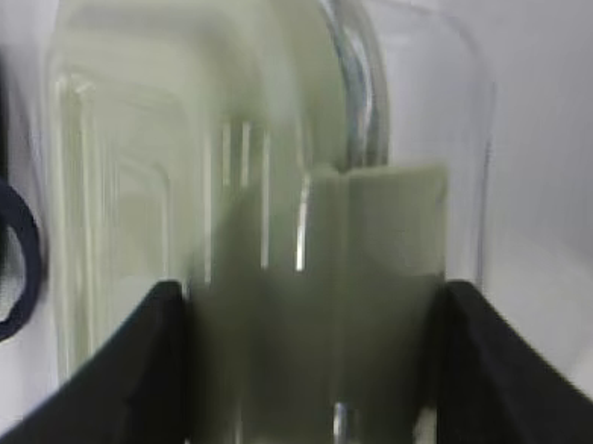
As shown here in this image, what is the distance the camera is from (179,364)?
10.4 centimetres

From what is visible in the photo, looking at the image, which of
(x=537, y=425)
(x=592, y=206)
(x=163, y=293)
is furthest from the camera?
(x=592, y=206)

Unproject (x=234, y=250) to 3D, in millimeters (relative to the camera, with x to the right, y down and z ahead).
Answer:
(-8, 4, 99)

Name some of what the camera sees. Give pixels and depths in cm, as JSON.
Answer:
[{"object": "box", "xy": [223, 144], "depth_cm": 9.8}]

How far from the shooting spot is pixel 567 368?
6.67 inches

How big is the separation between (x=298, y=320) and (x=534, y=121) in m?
0.099

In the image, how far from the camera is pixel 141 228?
123 mm

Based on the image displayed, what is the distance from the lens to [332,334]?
96mm

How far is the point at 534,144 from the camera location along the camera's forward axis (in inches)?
6.75

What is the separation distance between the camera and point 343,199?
0.092m

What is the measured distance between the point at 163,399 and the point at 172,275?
0.025m

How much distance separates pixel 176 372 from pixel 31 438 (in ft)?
0.083

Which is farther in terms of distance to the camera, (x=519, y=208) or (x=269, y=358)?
(x=519, y=208)

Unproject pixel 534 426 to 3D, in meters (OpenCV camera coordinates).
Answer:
(0.025, 0.021, 0.079)

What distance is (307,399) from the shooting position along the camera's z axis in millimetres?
99

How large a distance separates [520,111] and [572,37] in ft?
0.068

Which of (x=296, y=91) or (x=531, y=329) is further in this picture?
(x=531, y=329)

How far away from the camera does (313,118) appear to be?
0.303ft
